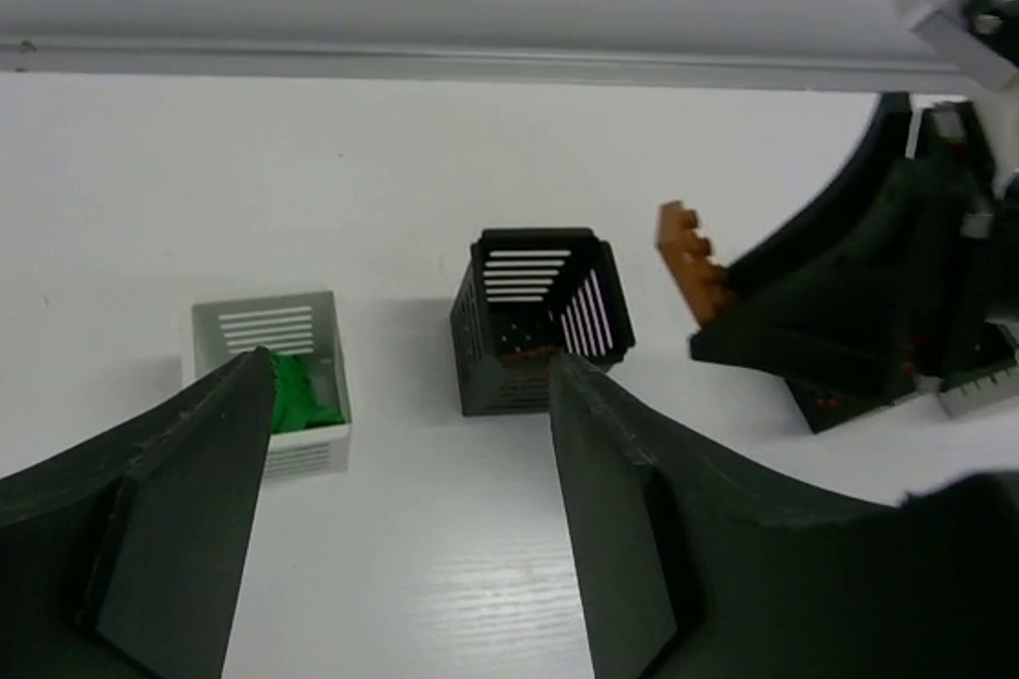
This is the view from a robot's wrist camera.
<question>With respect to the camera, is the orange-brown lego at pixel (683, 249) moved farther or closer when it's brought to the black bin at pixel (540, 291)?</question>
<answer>farther</answer>
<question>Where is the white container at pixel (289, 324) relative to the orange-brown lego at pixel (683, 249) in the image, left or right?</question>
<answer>left</answer>
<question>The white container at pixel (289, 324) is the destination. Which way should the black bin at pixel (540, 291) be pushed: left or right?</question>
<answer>left</answer>
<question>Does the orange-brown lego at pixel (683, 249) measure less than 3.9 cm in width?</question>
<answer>yep</answer>
